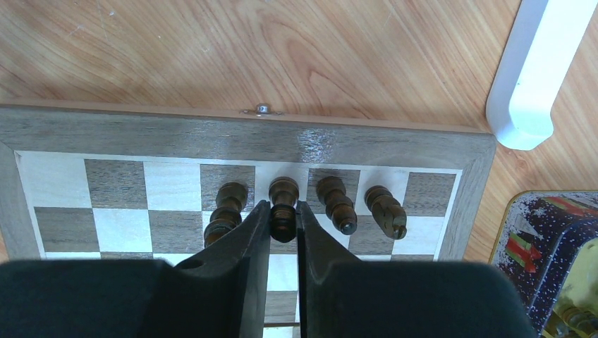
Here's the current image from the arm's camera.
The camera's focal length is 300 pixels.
As far as I can tell, point column 84, row 108 is 0.16 m from the camera.
Of point column 520, row 201 and point column 29, row 212, the more remote from the camera is point column 520, row 201.
From the camera's viewpoint, the farther of point column 173, row 91 and point column 546, row 157 is point column 546, row 157.
The distance between the camera and point column 371, row 245 comes out to 0.20 m.
The estimated depth of point column 583, row 215 from the camera is 0.19 m.
The Euclidean distance from point column 371, row 245 to point column 173, row 91 measures 0.16 m.
Going straight from point column 546, row 157 to point column 583, row 215 covers 0.05 m.
